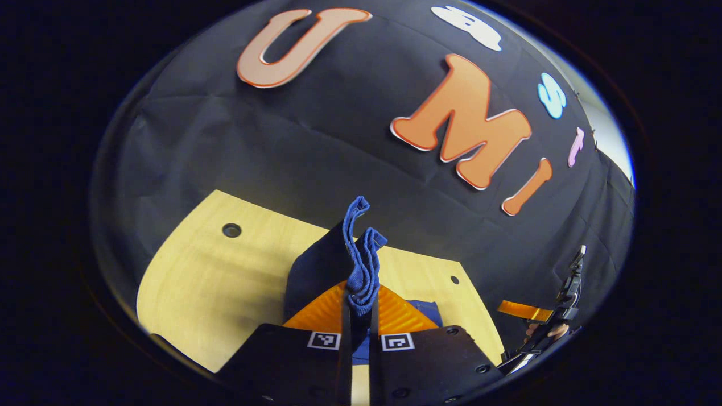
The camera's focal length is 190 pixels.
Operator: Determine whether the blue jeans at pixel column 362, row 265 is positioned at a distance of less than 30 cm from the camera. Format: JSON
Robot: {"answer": true}
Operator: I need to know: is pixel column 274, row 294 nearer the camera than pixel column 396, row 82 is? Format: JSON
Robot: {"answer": false}
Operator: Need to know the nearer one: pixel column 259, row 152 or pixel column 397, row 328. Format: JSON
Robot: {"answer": "pixel column 397, row 328"}
